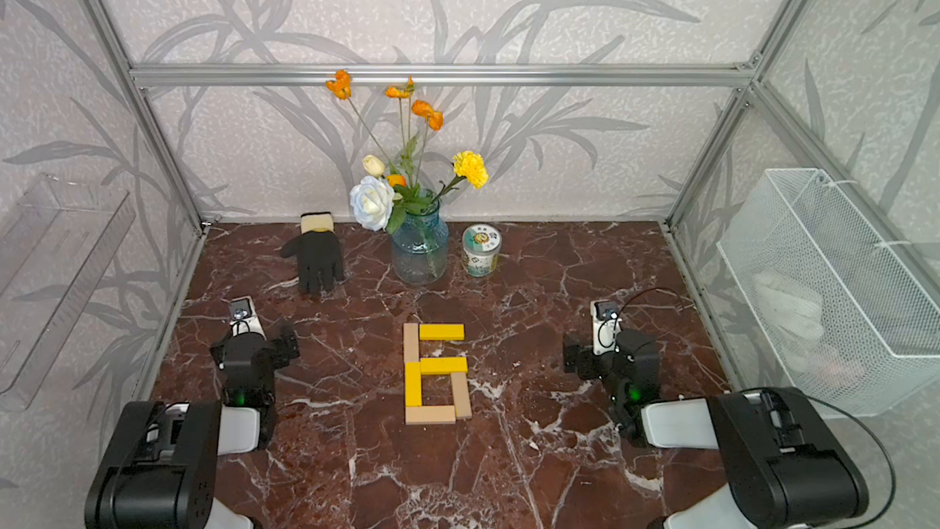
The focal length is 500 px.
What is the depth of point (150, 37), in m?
0.922
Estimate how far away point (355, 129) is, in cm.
107.8
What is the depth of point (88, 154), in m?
0.877
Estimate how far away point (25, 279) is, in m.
0.736
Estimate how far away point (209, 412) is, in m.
0.502
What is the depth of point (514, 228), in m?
1.226
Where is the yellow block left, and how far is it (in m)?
(414, 371), 0.968 m
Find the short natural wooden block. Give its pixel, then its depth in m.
(410, 330), 1.025 m
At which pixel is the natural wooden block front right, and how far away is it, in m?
(461, 401), 0.928 m
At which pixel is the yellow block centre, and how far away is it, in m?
(431, 365), 0.978 m
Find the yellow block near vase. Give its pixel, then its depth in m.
(426, 333), 1.031 m
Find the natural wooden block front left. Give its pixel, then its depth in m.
(444, 415), 0.912 m
